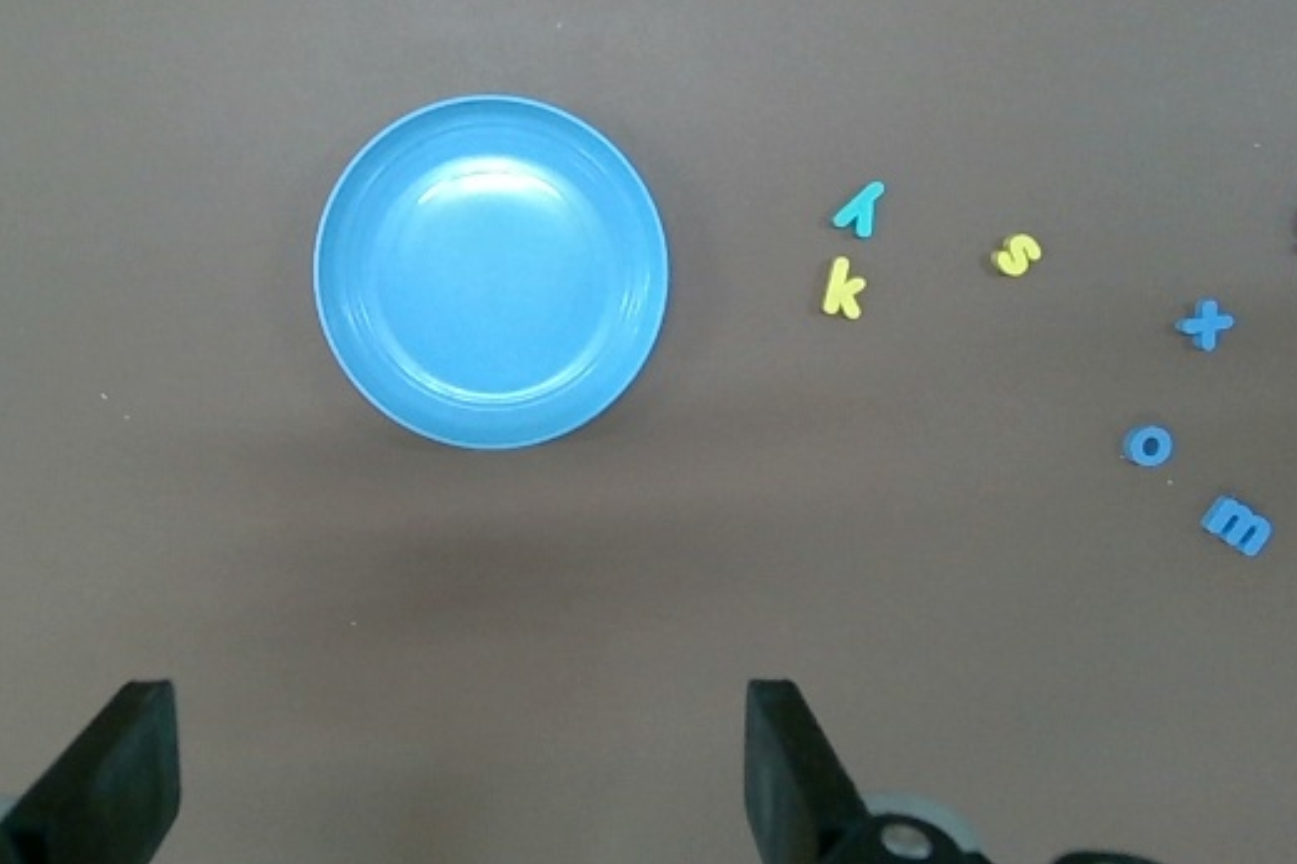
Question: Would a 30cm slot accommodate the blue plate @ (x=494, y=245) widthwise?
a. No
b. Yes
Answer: b

